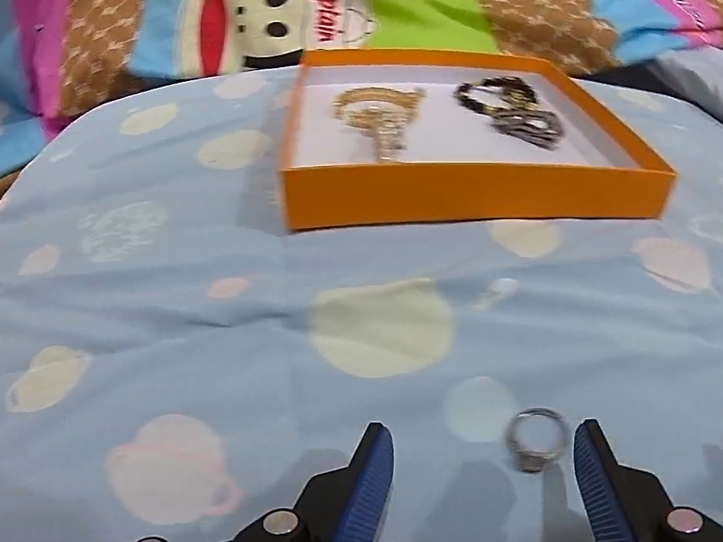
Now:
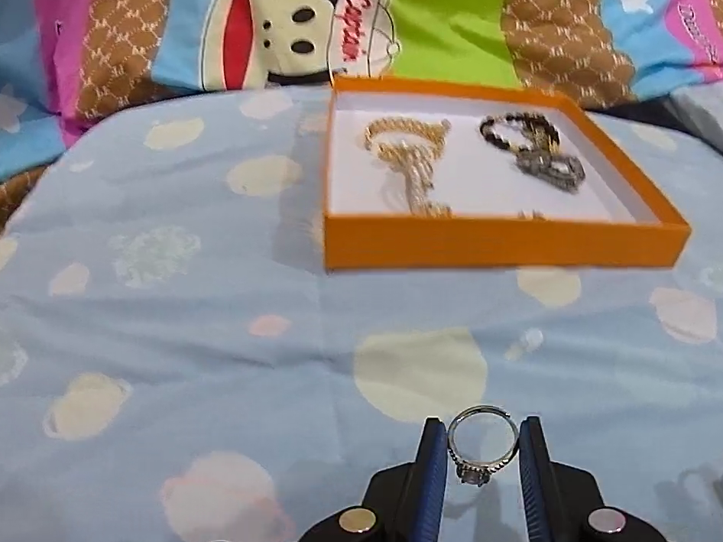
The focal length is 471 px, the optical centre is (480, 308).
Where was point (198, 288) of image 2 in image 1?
[161, 257]
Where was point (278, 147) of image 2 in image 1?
[249, 122]
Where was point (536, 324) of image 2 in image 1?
[508, 273]
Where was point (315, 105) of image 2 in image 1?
[288, 81]
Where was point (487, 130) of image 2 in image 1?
[462, 95]
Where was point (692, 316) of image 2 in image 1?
[683, 265]
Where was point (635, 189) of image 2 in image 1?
[617, 142]
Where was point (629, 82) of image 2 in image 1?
[612, 48]
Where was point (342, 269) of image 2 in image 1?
[305, 230]
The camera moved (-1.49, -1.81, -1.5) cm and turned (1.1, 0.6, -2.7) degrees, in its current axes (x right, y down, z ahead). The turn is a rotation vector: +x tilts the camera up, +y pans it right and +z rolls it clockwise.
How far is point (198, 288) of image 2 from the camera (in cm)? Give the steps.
In image 1: (161, 257)
Lens distortion: too large to triangulate
Depth by eye ~ 19.8 cm
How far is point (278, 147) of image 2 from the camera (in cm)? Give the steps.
In image 1: (249, 122)
Lens distortion: too large to triangulate
Depth by eye ~ 29.9 cm
